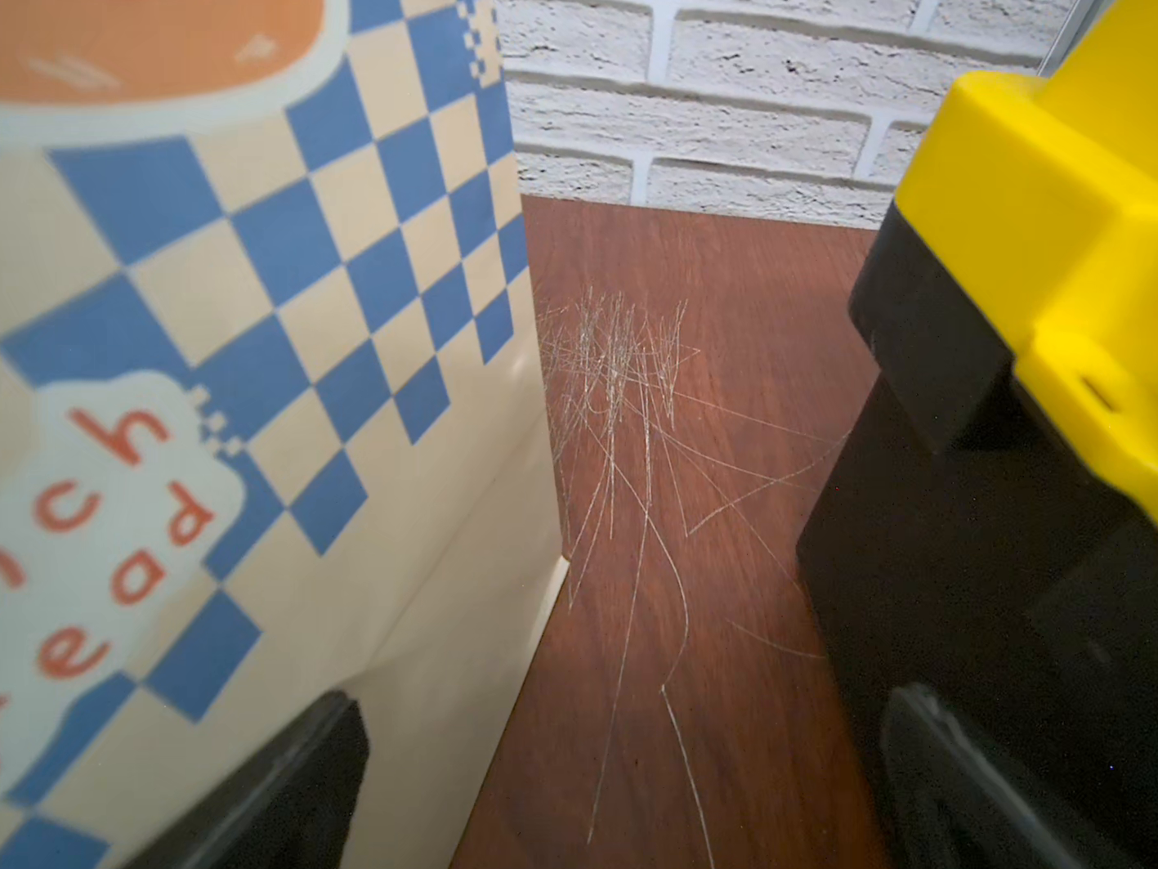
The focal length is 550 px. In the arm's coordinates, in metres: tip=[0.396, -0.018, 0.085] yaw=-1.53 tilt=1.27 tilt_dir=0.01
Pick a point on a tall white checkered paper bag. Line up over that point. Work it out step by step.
Tall white checkered paper bag: pixel (212, 459)
Spot straight below the gripper: (612, 828)
Error right in the picture ≈ -0.053 m
Error up in the picture ≈ 0.008 m
Picture right, in the arm's axes = (cos(yaw), sin(yaw)) = (cos(-1.53), sin(-1.53)) = (0.041, -0.999)
Picture up, in the arm's axes = (-sin(yaw), cos(yaw)) = (0.999, 0.041)
Move = error right × picture right + error up × picture up = -0.053 × (0.041, -0.999) + 0.008 × (0.999, 0.041) = (0.006, 0.053) m
New position = tip + move = (0.396, -0.018) + (0.006, 0.053) = (0.402, 0.035) m
Length of the move = √(0.006² + 0.053²) = 0.053 m
Lined up already (within 0.02 m)? 0.053 ≥ 0.02, so no
